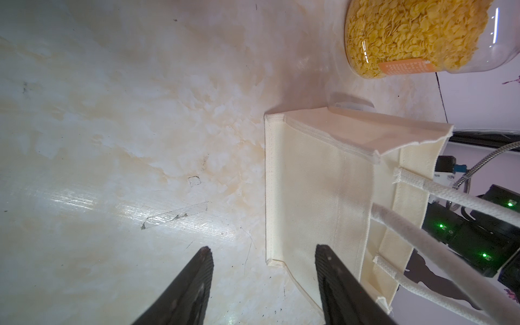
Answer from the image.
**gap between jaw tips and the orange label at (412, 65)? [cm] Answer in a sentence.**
From the fingertips, the distance to the orange label at (412, 65) comes to 30.0 centimetres.

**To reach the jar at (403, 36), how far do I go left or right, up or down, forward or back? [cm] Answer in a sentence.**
In the end effector's own frame, reaching the jar at (403, 36) takes a move of 17.4 centimetres to the right, 11.0 centimetres up and 19.8 centimetres forward.

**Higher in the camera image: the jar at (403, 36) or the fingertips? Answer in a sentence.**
The jar at (403, 36) is higher in the camera image.

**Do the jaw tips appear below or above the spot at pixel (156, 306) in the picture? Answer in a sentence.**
In the picture, the jaw tips are above the spot at pixel (156, 306).

